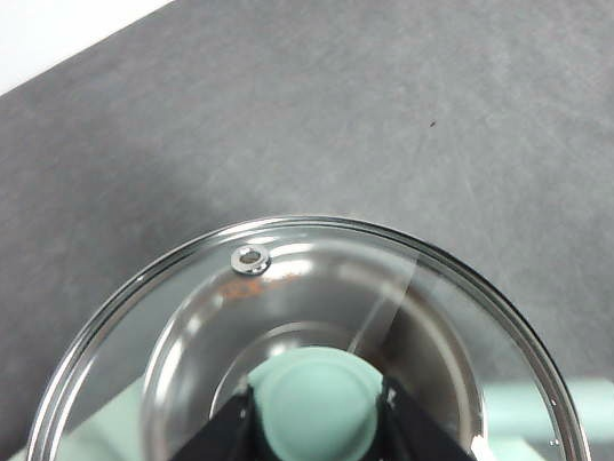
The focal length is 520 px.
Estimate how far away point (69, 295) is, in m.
0.40
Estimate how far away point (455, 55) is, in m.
0.53
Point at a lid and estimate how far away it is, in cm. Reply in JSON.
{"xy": [257, 291], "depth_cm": 17.8}
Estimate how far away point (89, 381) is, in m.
0.16
